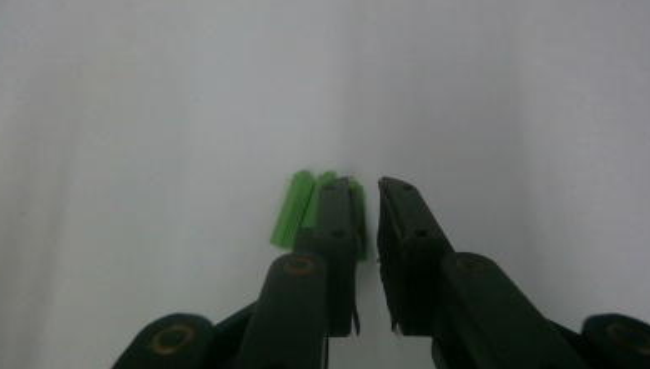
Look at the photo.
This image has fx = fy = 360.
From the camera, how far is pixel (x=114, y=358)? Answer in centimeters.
11.2 centimeters

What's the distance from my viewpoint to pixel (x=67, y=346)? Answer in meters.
0.112 meters

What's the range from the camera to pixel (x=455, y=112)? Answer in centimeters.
12.9 centimeters

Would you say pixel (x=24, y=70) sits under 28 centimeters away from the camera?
yes

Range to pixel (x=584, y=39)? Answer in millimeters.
135 millimeters

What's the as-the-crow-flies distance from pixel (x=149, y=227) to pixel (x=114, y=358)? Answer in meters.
0.041 meters

